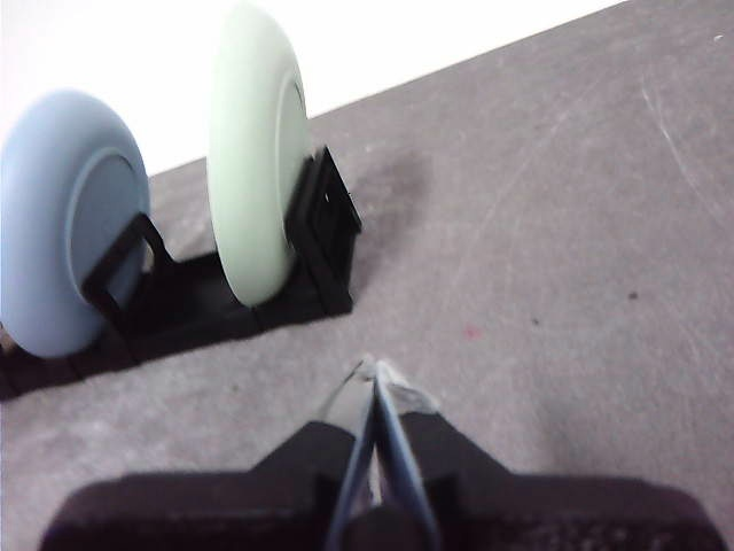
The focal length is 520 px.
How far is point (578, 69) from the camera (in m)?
0.549
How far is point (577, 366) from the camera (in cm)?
26.0
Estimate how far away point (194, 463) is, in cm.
30.2
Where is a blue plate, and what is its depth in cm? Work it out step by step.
Location: (75, 180)
Edges: (74, 92), (74, 351)
Apparent span = 351 − 92 = 259 px
Physical span ≈ 18.4 cm
Depth = focal length × physical span / apparent span = 520 × 18.4 / 259 = 36.9 cm
